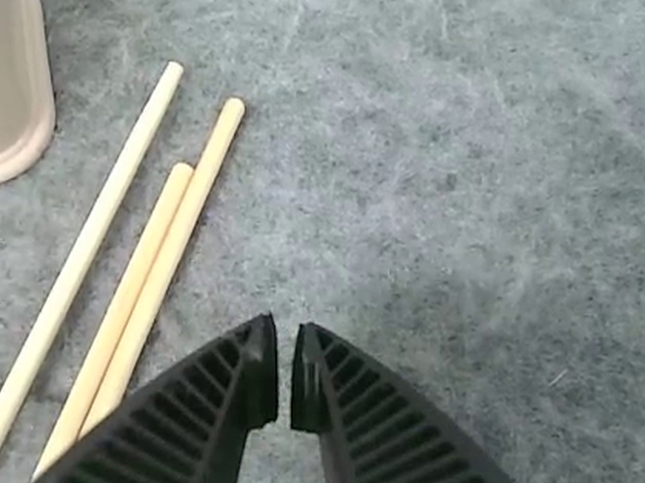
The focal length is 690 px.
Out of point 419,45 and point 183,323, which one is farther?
point 419,45

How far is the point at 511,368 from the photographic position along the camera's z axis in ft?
0.525

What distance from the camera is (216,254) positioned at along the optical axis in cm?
17.7

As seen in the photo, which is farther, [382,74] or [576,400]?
[382,74]

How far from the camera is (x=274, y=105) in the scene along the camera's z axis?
0.624ft

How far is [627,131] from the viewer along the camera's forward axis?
17.7 centimetres

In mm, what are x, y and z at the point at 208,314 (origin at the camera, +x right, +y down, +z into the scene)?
(-28, 18, 172)

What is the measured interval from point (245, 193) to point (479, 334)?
6.9 cm

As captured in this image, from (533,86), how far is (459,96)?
0.020 m

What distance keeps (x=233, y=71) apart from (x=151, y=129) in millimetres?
29

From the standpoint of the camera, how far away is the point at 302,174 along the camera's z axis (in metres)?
0.182

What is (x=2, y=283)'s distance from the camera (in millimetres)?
179

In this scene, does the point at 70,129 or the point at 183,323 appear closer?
the point at 183,323

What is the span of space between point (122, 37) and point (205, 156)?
0.050 metres

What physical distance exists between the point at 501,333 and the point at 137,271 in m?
0.089

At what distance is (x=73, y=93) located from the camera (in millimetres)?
196

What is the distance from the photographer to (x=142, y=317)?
0.552ft

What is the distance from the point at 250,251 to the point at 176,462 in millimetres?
88

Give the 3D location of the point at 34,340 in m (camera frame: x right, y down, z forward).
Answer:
(-0.067, 0.023, 0.164)

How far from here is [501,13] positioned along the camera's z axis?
0.193m

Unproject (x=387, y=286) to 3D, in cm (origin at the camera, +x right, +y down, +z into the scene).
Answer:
(1.6, 1.1, 17.0)
